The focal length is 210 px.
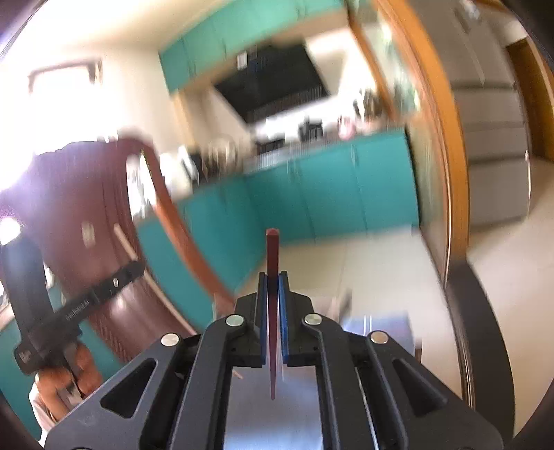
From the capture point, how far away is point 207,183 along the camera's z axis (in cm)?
134.1

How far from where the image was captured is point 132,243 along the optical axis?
1.031 ft

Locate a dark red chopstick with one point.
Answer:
(272,253)

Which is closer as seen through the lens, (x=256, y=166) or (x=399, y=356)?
(x=399, y=356)

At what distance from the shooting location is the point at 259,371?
0.37 m

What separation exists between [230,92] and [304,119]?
2.353ft

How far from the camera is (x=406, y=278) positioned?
1.01 m

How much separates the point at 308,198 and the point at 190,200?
0.84 meters

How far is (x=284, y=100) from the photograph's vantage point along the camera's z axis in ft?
5.35

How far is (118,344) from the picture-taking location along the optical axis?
22.7 cm

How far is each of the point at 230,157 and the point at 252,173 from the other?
266 mm

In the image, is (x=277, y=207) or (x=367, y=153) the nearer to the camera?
(x=367, y=153)

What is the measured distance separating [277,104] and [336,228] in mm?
1185

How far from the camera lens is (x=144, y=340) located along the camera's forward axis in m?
0.27

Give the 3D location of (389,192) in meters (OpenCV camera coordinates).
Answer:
(0.797, -0.223, 1.313)

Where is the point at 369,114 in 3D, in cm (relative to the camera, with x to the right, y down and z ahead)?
(76.5, -88.7, 141.6)

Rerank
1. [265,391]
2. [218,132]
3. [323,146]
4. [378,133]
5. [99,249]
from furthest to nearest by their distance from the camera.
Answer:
[218,132], [323,146], [378,133], [265,391], [99,249]

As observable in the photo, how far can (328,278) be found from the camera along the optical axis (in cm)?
130.2
